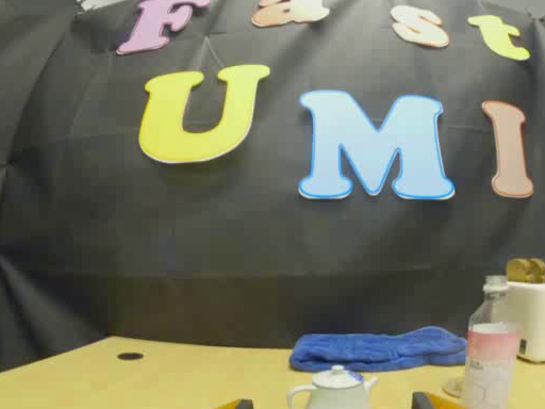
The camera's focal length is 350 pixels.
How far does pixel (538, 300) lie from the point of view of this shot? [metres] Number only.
0.453
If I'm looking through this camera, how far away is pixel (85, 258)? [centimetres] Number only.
81.6
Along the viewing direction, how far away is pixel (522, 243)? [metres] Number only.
0.704
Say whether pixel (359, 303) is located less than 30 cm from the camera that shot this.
no
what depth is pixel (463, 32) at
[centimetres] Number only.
88.2
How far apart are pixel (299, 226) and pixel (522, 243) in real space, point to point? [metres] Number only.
0.587
